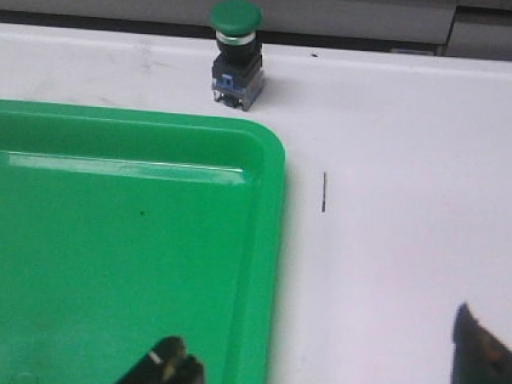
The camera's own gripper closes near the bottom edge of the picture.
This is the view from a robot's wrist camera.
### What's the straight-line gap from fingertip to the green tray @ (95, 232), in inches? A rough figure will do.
12

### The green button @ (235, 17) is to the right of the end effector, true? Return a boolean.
False

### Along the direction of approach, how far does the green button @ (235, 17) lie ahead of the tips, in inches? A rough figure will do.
14

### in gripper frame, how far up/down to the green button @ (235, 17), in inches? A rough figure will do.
up: 2

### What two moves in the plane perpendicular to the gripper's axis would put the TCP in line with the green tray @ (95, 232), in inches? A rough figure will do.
left: 6, then down: 3

